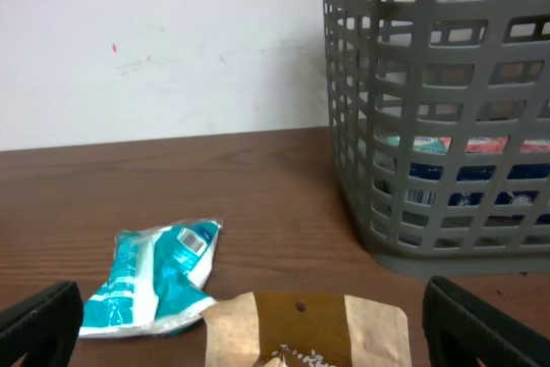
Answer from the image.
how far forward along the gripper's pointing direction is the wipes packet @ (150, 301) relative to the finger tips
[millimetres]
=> The wipes packet @ (150, 301): 121 millimetres.
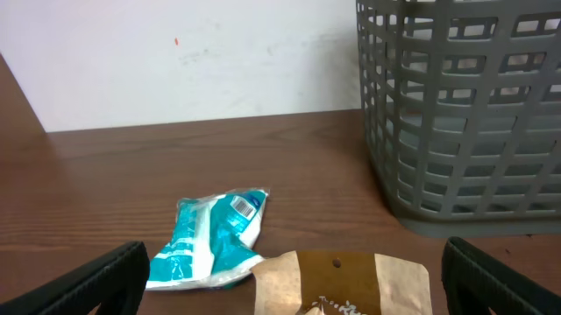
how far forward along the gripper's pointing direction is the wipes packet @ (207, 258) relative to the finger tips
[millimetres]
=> The wipes packet @ (207, 258): 121 millimetres.
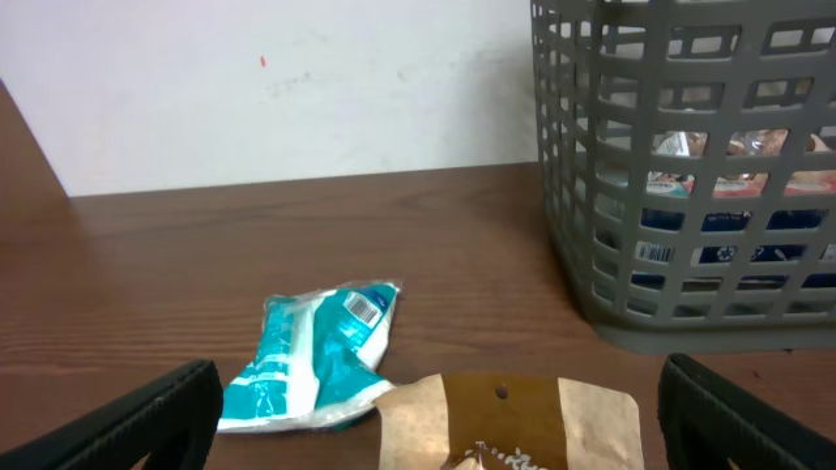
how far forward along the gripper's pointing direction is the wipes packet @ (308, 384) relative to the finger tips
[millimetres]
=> The wipes packet @ (308, 384): 122 millimetres.
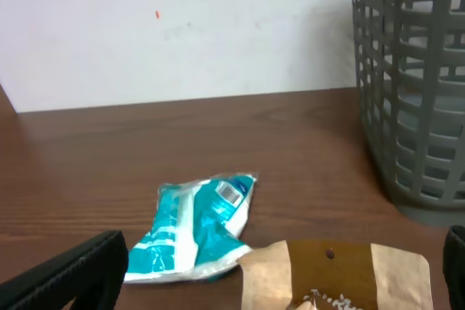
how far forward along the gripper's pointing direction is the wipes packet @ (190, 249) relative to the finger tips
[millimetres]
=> The wipes packet @ (190, 249): 121 millimetres.
